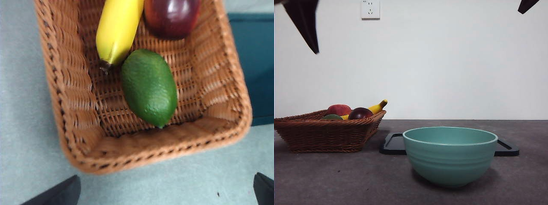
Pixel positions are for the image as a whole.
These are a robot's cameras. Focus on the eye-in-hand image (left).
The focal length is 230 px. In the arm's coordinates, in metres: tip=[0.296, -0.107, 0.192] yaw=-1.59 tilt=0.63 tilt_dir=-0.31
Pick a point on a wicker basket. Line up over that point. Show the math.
Wicker basket: at (154, 150)
Spot straight below the gripper: (141, 181)
Gap right in the image ≈ 0.006 m
Gap up in the image ≈ 0.029 m
Image right, in the arm's axes = (cos(yaw), sin(yaw)) = (cos(-1.59), sin(-1.59)) = (-0.019, -1.000)
Image up, in the arm's axes = (-sin(yaw), cos(yaw)) = (1.000, -0.019)
Move = gap right × image right + gap up × image up = 0.006 × (-0.019, -1.000) + 0.029 × (1.000, -0.019) = (0.029, -0.007) m
New position = tip + move = (0.296, -0.107) + (0.029, -0.007) = (0.325, -0.114) m
Distance to move = √(0.029² + (-0.007)²) = 0.030 m
Lined up already (within 0.02 m)? 0.030 ≥ 0.02, so no
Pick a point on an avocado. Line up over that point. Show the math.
Avocado: at (149, 86)
Spot straight below the gripper: (141, 181)
Gap right in the image ≈ 0.001 m
Gap up in the image ≈ 0.094 m
Image right, in the arm's axes = (cos(yaw), sin(yaw)) = (cos(-1.59), sin(-1.59)) = (-0.019, -1.000)
Image up, in the arm's axes = (-sin(yaw), cos(yaw)) = (1.000, -0.019)
Move = gap right × image right + gap up × image up = 0.001 × (-0.019, -1.000) + 0.094 × (1.000, -0.019) = (0.094, -0.003) m
New position = tip + move = (0.296, -0.107) + (0.094, -0.003) = (0.390, -0.110) m
Distance to move = √(0.094² + (-0.003)²) = 0.094 m
Lined up already (within 0.02 m)? 0.094 ≥ 0.02, so no
